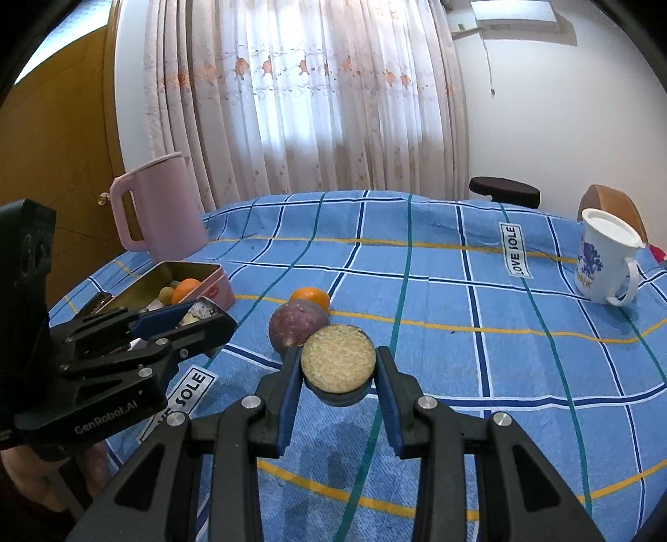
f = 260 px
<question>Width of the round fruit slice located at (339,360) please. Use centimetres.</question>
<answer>approx. 3.3 centimetres</answer>
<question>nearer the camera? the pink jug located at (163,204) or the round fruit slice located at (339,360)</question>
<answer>the round fruit slice</answer>
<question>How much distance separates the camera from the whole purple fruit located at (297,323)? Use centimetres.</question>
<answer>approx. 18.4 centimetres</answer>
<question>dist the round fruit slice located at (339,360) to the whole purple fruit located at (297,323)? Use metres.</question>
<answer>approx. 0.082 metres</answer>
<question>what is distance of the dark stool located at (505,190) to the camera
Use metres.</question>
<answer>approx. 1.477 metres</answer>
